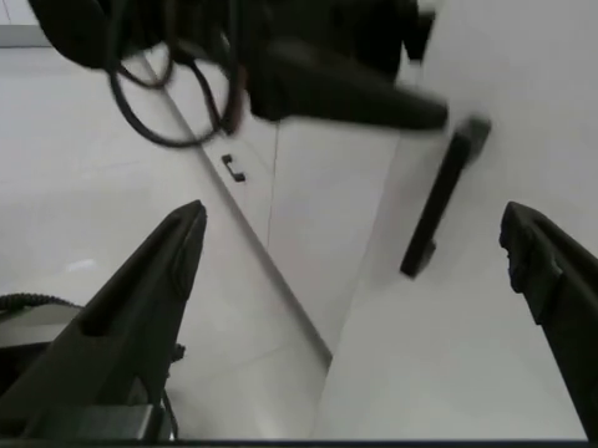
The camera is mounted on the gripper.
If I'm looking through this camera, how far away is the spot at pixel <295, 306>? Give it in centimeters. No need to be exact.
The range from the camera to the spot at pixel <295, 306> is 92 cm.
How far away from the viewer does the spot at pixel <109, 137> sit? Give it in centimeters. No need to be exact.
The range from the camera to the spot at pixel <109, 137> is 137 cm.
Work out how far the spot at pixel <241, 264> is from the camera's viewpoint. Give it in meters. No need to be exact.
The spot at pixel <241, 264> appears at a camera distance of 1.01 m.
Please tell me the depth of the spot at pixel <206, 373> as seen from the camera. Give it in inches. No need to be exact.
The spot at pixel <206, 373> is at a depth of 32 in.
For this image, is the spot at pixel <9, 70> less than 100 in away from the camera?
yes
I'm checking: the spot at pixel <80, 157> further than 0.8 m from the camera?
yes
